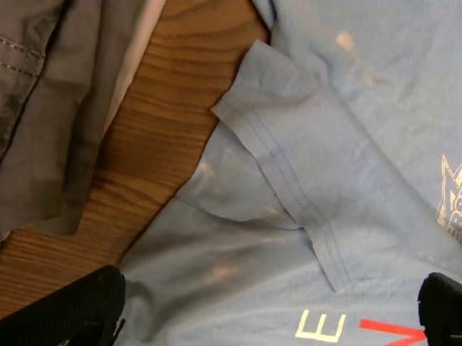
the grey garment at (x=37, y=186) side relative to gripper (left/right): Left.
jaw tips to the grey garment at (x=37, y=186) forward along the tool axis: 4.4 centimetres.
